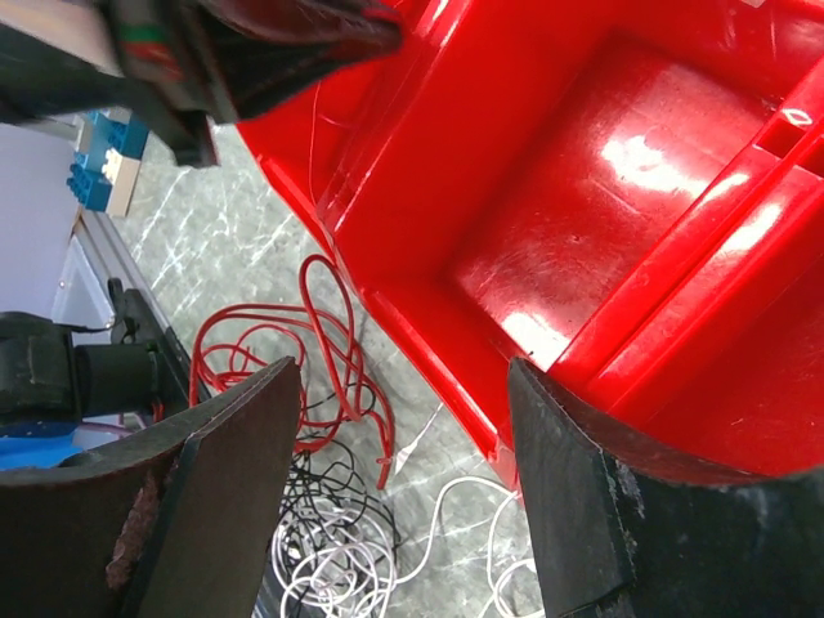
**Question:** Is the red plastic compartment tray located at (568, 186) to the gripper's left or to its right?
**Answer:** Confirmed: right.

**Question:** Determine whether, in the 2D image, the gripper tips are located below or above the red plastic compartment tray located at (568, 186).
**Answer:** In the 2D image, the gripper tips are below the red plastic compartment tray located at (568, 186).

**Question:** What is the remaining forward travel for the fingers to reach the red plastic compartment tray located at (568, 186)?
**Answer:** It's 10 cm.

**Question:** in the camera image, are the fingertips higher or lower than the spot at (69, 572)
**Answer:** In the camera image, the fingertips appear higher than the spot at (69, 572).

